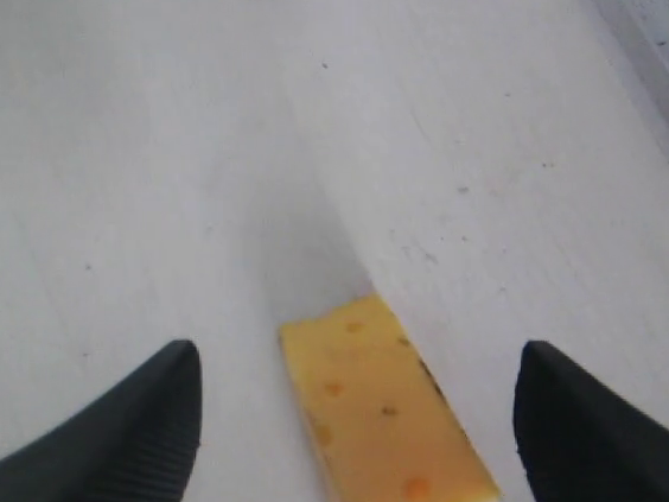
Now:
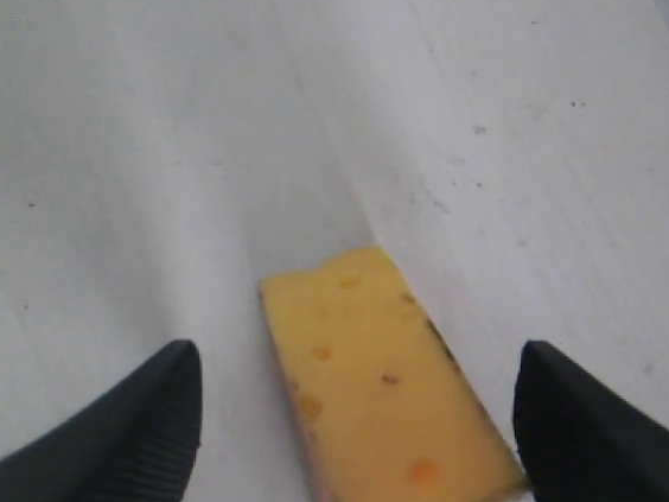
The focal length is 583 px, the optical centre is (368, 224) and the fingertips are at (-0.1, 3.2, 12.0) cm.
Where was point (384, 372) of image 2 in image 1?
[384, 405]
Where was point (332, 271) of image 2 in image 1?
[340, 318]
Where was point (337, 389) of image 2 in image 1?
[343, 417]
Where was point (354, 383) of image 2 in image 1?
[357, 412]
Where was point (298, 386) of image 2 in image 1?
[313, 417]
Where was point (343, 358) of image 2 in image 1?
[350, 394]
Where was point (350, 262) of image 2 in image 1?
[355, 311]
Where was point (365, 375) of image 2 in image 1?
[368, 408]
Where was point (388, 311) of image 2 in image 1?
[387, 352]
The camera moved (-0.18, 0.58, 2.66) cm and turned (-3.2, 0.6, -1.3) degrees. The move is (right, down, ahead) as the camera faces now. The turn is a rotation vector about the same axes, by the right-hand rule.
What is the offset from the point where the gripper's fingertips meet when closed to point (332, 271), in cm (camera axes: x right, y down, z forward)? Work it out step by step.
Match in image 1: (340, 318)
Lens distortion: small
With the camera's turn undone = (340, 318) rotated by (3.2, -0.6, 1.3) degrees = (332, 284)
Parallax in y = 284 - 271 = 13 px
Pixels from centre = 284 - 224 = 60 px
Depth = (focal length * move down - pixels from centre * move ahead) / parallax = (583 * 0.58 - 60 * 2.66) / 13 = (338.14 - 159.6) / 13 = 178.54 / 13 = 13.7 cm
Right of the camera = (x - centre x) * depth / focal length = (332 - 368) * 13.7 / 583 = -0.8 cm
Down from the camera = (y - centre y) * depth / focal length = (271 - 224) * 13.7 / 583 = 1.1 cm
From the fingertips = (right, down, depth) - fingertips = (-0.8, 1.1, 13.7) - (-0.1, 3.2, 12.0) = (-0.7, -2.1, 1.7) cm
Would the fingertips close on that exact spot? no
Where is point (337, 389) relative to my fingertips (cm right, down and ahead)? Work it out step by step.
Match in image 1: (343, 417)
Lens distortion: small
With the camera's turn undone = (343, 417) rotated by (3.2, -0.6, 1.3) degrees = (333, 381)
Parallax in y = 381 - 389 = -8 px, too small to triangulate
Depth by eye ≈ 10.7 cm
Right of the camera = (x - centre x) * depth / focal length = (337 - 368) * 10.7 / 583 = -0.6 cm
Down from the camera = (y - centre y) * depth / focal length = (389 - 224) * 10.7 / 583 = 3.0 cm
From the fingertips = (right, down, depth) - fingertips = (-0.6, 3.0, 10.7) - (-0.1, 3.2, 12.0) = (-0.5, -0.2, -1.3) cm
Would the fingertips close on that exact spot? yes
